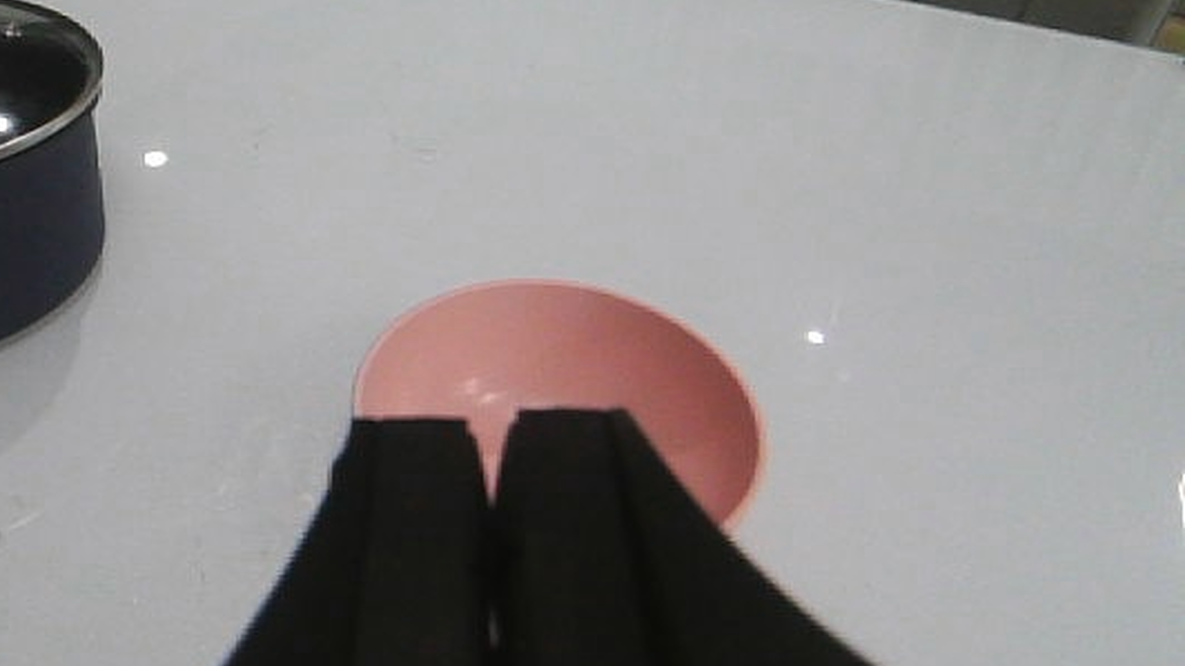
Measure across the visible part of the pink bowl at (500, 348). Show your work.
Actual span ≈ 13.1 cm
Edges: (367, 359), (758, 420)
Span in pixels = √((758 − 367)² + (420 − 359)²) = 396 px
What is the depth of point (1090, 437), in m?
0.448
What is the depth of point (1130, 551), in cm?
39.9
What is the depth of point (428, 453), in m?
0.098
